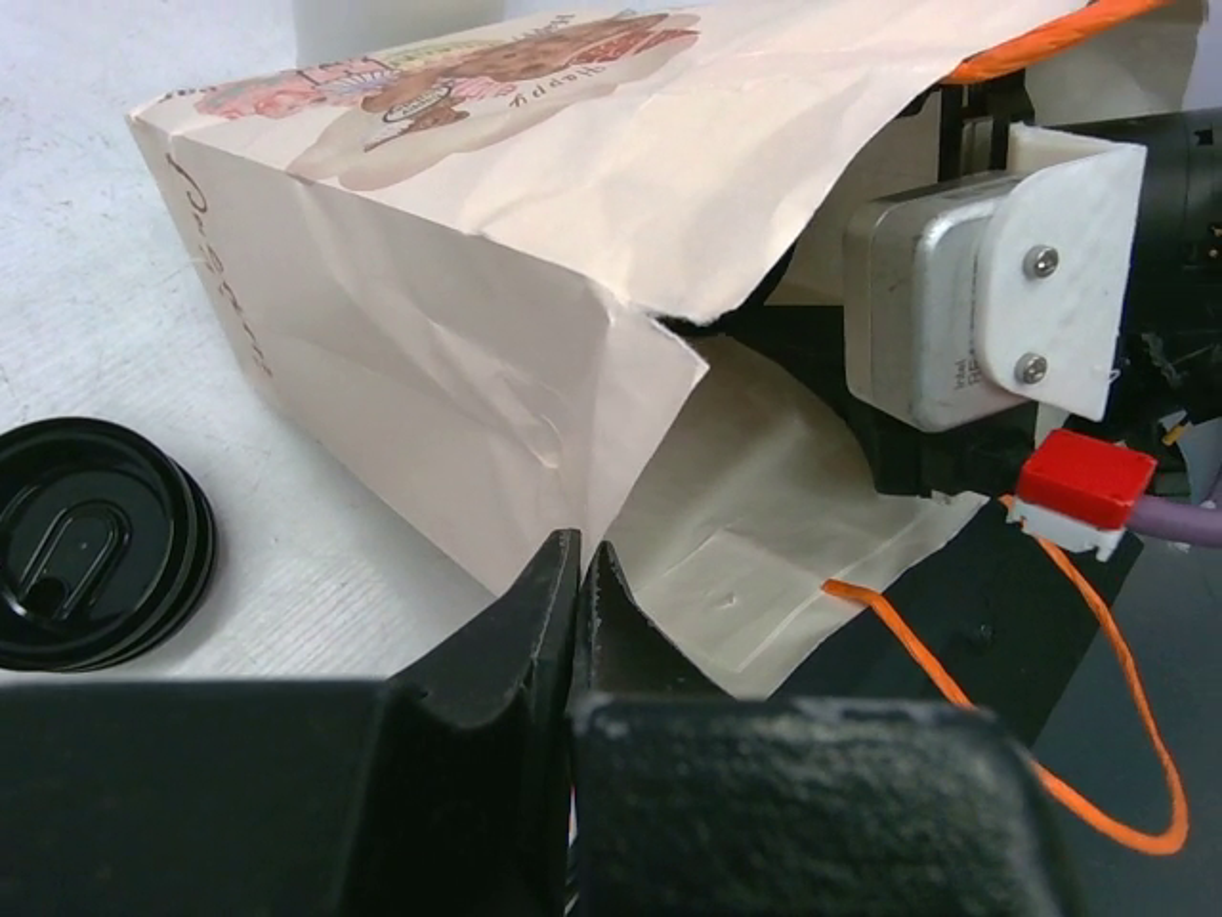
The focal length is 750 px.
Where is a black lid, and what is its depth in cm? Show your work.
Pixel: (107, 530)
Opposite edges: (107, 423), (107, 665)
Apparent size = 665 − 423 = 242 px
Actual size ≈ 8.7 cm
Distance from the camera = focal length × actual size / apparent size = 750 × 8.7 / 242 = 27.0 cm
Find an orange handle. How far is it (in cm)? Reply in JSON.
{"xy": [1020, 48], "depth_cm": 12.3}
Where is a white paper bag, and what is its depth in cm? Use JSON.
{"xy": [443, 234], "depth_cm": 14.5}
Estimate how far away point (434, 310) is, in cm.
16.3
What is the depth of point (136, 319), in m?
0.340
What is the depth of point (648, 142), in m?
0.139
